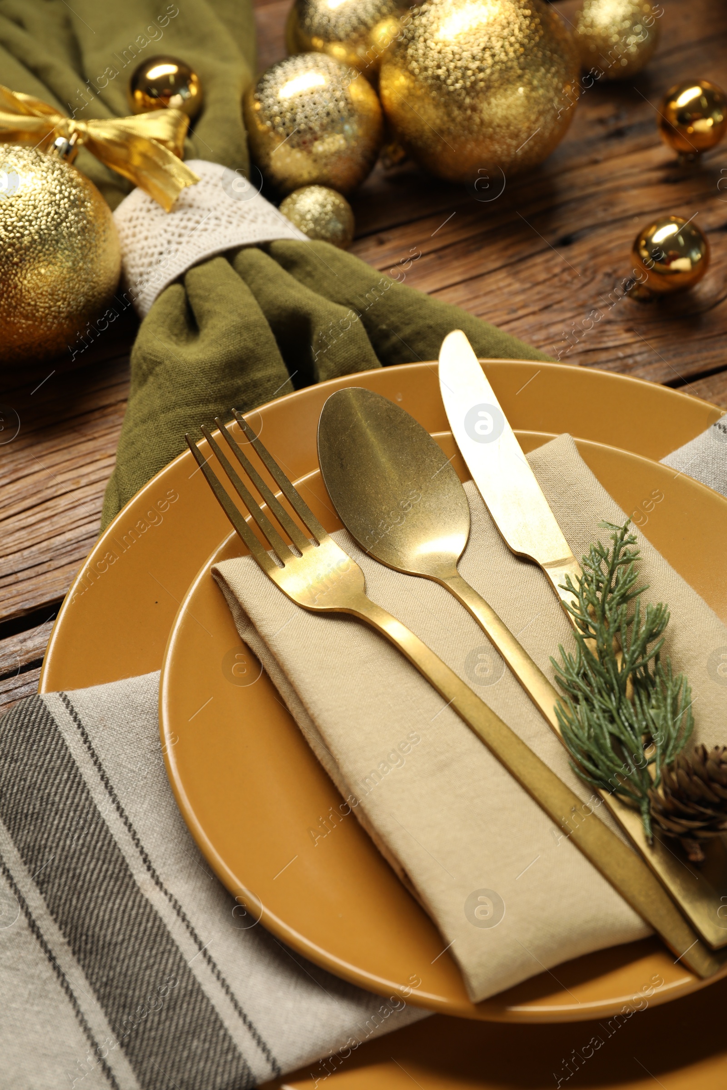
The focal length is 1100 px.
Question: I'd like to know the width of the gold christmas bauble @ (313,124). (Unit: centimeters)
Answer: Something like 5.3 centimeters.

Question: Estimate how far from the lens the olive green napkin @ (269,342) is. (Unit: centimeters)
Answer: Maybe 35.6 centimeters.

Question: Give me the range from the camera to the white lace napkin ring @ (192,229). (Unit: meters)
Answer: It's roughly 0.383 meters from the lens.

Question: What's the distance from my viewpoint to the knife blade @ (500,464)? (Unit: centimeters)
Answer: 29.2 centimeters from the camera.

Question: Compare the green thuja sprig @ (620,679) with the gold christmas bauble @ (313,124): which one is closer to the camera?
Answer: The green thuja sprig is the nearer one.

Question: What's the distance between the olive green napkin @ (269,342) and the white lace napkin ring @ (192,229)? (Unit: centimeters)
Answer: It comes to 6.0 centimeters.

